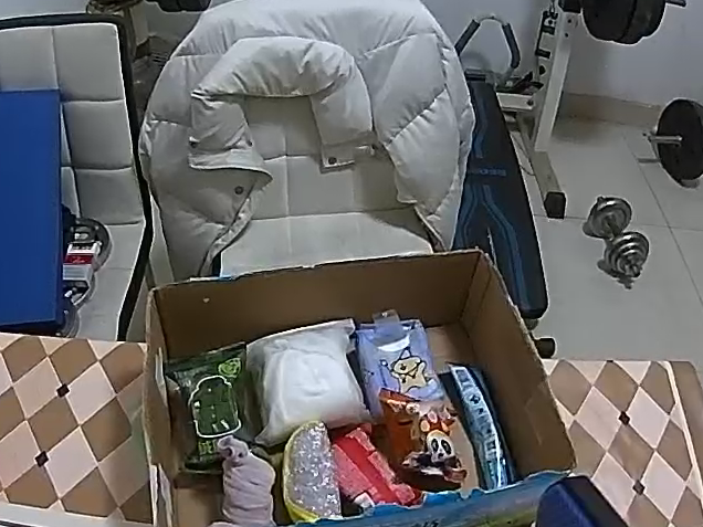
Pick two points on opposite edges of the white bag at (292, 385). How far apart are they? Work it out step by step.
Physical size ≈ 8.9 cm
Opposite edges: (258, 391), (356, 374)
Size in the image = √((356 - 258)² + (391 - 374)²) = 99 px
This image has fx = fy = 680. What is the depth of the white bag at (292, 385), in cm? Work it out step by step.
Distance from the camera = focal length · physical size / size in the image = 680 · 8.9 / 99 = 61.1 cm
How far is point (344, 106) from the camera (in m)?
1.117
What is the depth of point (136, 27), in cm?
193.6
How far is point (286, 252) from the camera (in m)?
1.214
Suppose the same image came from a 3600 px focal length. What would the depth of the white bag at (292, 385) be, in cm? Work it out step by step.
Distance from the camera = focal length · physical size / size in the image = 3600 · 8.9 / 99 = 323.6 cm
